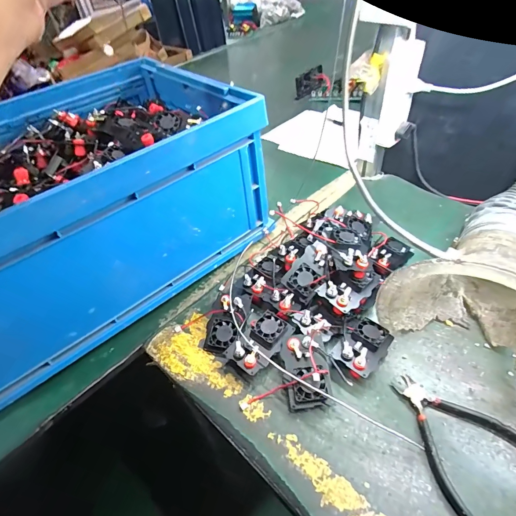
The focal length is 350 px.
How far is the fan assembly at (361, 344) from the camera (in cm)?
47.2
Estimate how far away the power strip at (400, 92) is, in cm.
62.8
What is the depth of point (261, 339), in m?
0.470
